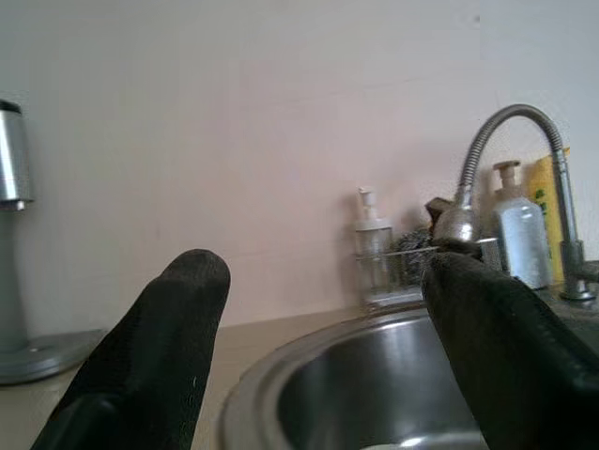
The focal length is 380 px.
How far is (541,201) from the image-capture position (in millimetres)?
559

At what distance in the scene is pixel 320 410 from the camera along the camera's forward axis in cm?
40.4

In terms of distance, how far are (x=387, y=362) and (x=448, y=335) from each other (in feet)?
1.361

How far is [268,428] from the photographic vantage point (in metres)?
0.264

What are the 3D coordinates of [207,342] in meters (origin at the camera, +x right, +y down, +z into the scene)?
(-0.020, 0.025, 0.083)

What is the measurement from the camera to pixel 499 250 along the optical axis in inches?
21.60

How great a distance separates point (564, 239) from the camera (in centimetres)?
49.7

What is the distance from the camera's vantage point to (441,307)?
9.2 centimetres

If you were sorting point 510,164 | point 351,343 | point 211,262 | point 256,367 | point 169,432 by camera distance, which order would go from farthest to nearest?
point 510,164
point 351,343
point 256,367
point 211,262
point 169,432

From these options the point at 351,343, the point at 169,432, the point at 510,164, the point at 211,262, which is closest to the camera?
the point at 169,432

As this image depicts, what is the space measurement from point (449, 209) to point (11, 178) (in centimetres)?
64.6

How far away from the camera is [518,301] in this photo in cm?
6.8

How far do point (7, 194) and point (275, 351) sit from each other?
49.9cm

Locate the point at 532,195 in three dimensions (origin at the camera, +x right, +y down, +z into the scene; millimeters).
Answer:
(351, -44, 570)

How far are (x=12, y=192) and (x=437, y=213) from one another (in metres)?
0.653

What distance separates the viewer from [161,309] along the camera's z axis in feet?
0.225

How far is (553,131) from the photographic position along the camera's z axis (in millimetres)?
488

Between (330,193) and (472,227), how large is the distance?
0.266 meters

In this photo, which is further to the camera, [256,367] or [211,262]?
[256,367]

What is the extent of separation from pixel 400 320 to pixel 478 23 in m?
0.481

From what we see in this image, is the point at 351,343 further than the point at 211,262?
Yes

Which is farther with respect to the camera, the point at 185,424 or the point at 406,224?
the point at 406,224

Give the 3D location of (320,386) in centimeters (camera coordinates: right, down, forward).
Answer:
(2.3, 17.5, 41.3)
